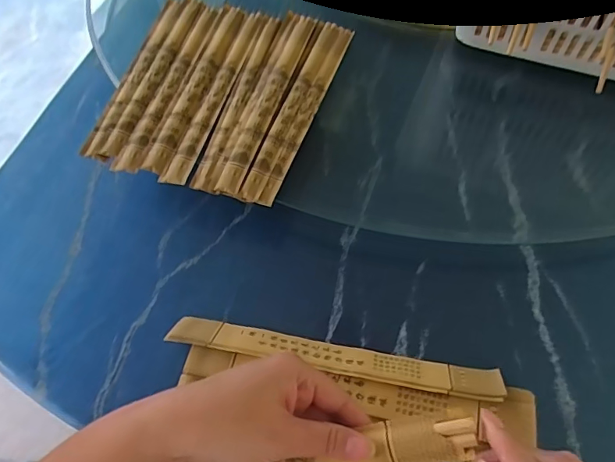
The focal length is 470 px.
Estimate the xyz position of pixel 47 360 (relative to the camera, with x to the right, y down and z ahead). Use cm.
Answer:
(-22.0, 10.9, 39.7)

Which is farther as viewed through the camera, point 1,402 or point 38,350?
point 1,402

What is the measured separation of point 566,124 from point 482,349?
31.7cm

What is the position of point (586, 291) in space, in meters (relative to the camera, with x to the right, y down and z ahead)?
(0.245, 0.053, 0.411)

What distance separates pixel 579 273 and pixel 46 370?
47.0 centimetres

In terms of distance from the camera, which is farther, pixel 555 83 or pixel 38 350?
pixel 555 83

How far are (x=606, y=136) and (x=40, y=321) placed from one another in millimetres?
620

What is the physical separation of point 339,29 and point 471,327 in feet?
1.198

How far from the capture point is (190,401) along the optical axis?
0.251 meters

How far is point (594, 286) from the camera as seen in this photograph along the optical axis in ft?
1.358

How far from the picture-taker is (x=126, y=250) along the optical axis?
0.437 metres

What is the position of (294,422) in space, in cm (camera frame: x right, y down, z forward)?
(-0.7, 10.9, 26.6)

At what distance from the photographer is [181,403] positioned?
25.1 centimetres

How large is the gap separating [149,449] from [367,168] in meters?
0.339

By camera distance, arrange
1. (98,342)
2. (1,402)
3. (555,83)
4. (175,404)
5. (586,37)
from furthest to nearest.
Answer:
(1,402), (555,83), (586,37), (98,342), (175,404)

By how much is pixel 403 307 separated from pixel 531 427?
13.0 centimetres

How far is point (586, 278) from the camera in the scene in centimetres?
41.9

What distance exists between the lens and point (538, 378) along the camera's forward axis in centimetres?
37.3

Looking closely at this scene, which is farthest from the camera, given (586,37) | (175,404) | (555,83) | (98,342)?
(555,83)

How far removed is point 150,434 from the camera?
24.2cm

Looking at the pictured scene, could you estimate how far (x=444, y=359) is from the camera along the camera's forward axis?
0.383 m

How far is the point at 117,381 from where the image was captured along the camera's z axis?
15.19 inches

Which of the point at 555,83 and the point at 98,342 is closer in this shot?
the point at 98,342
